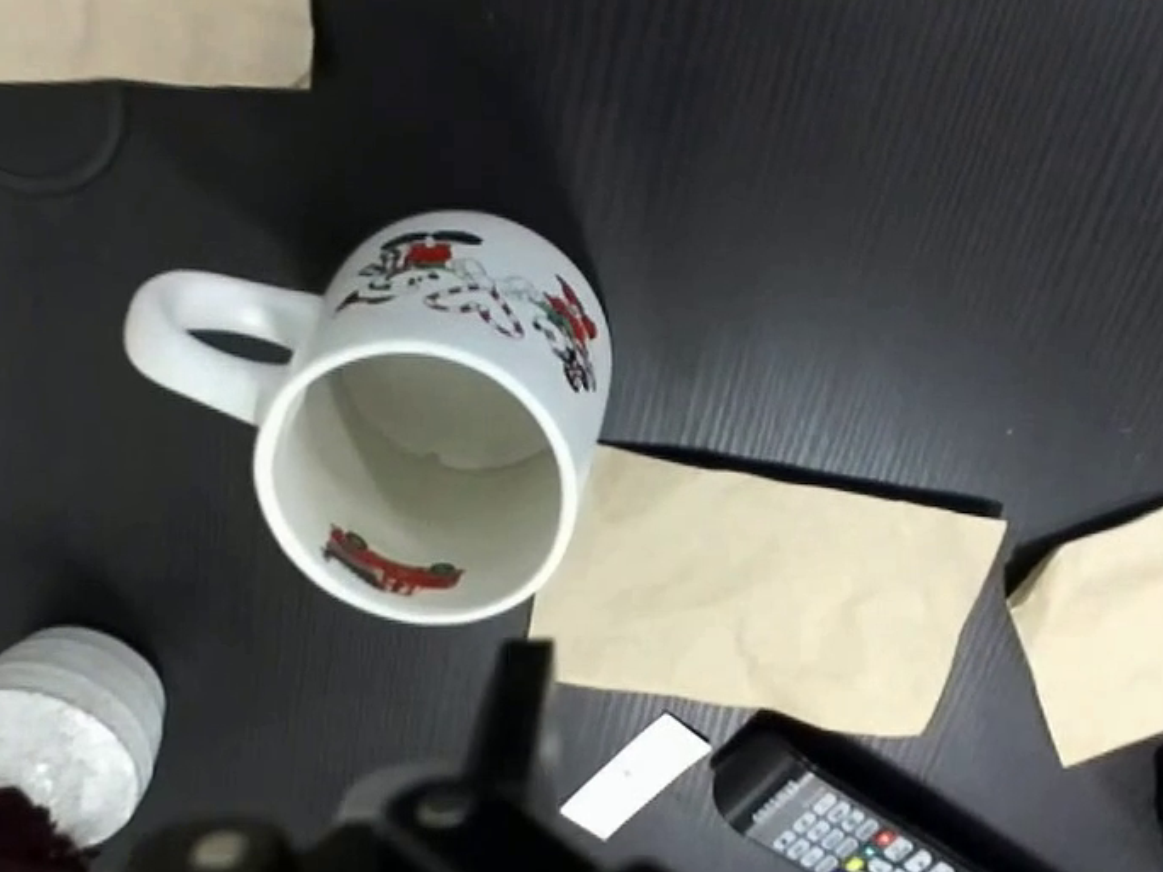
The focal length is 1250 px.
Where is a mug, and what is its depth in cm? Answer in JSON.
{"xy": [429, 412], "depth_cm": 43.9}
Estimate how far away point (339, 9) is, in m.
0.38
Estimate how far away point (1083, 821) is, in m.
0.55
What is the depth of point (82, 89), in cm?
38.6
